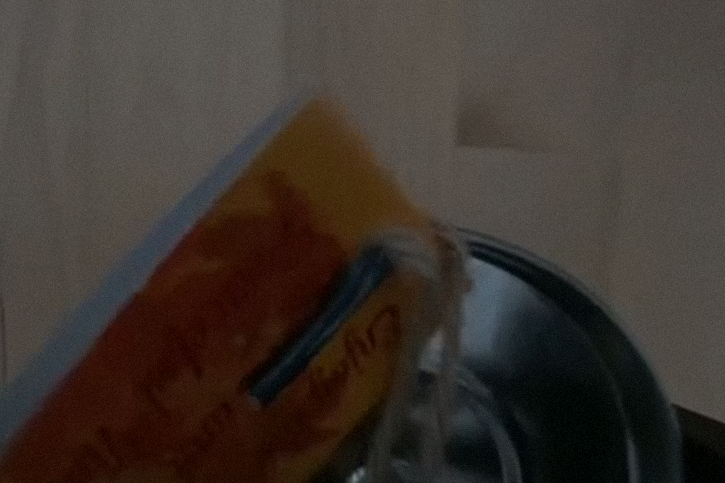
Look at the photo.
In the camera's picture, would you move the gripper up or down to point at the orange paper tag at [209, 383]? Up.
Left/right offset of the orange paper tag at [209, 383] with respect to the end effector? Left: 0.8 inches.
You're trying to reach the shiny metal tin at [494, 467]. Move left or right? Right.
